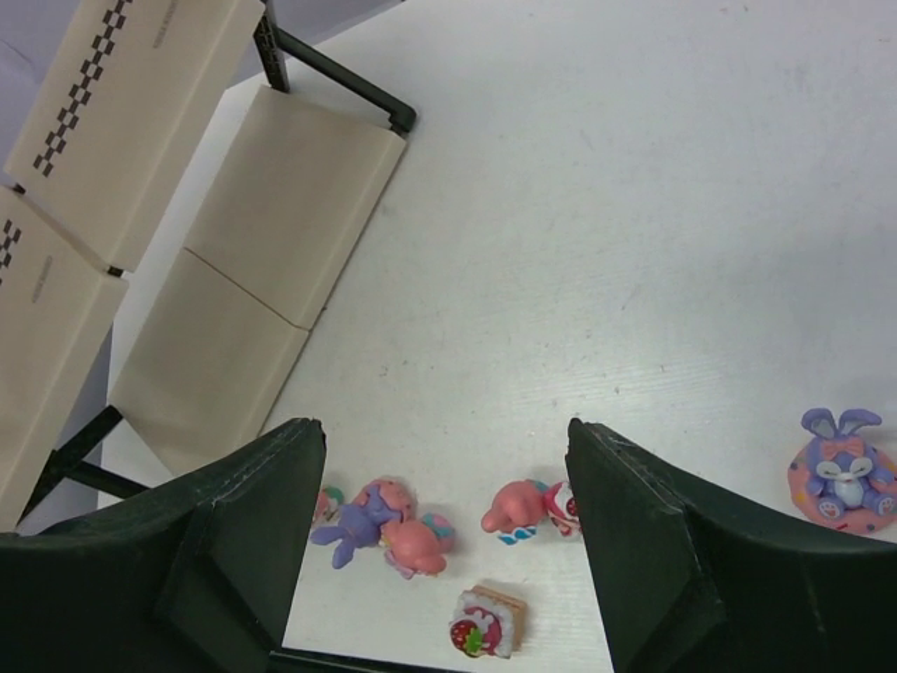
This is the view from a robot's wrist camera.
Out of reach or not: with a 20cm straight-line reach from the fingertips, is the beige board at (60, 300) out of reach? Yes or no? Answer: Yes.
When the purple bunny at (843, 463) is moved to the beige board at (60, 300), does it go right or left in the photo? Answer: left
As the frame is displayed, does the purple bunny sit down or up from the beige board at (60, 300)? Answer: down
